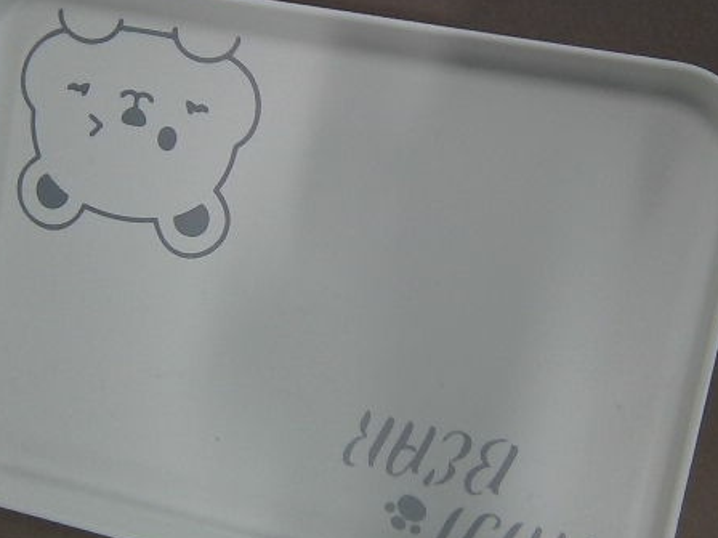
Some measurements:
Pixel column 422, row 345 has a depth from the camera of 11 inches.
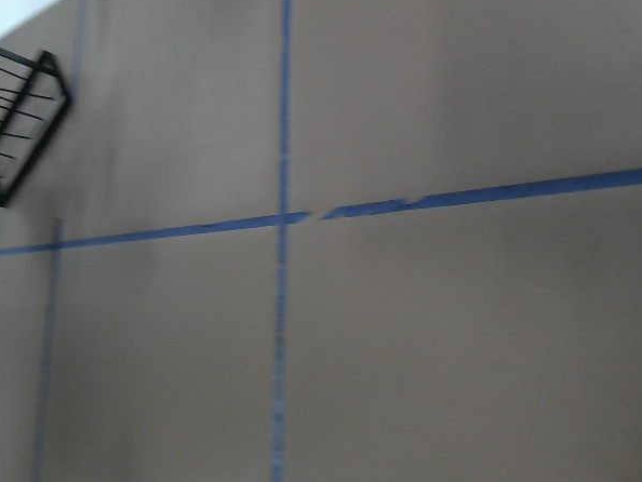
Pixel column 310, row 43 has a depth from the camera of 19 inches.
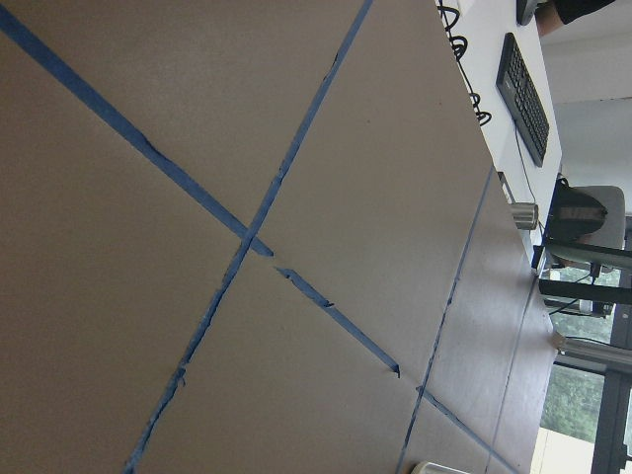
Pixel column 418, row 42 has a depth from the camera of 21 inches.
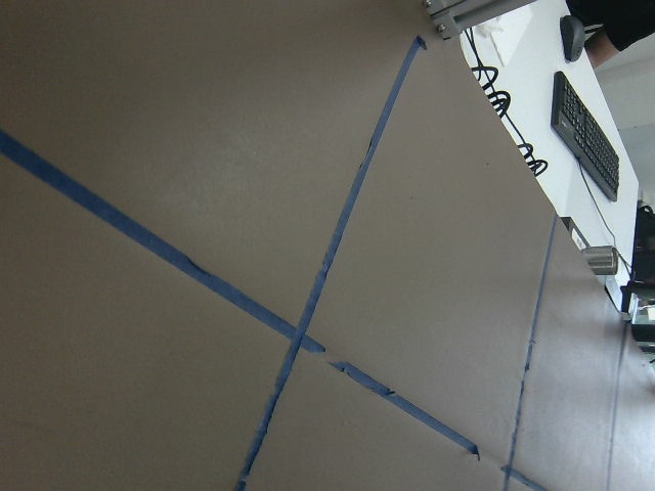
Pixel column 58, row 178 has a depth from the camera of 10 inches.
